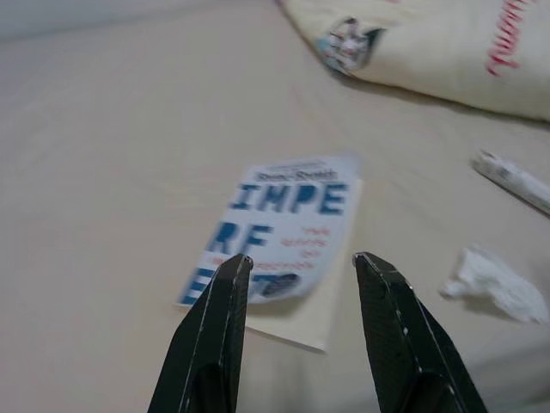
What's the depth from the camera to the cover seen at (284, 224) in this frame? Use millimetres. It's roughly 357 millimetres from the lens.
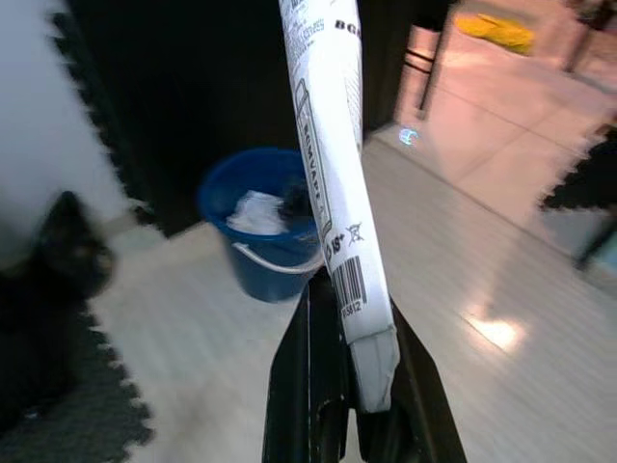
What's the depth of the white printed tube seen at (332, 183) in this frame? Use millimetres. It's roughly 75 millimetres from the lens.
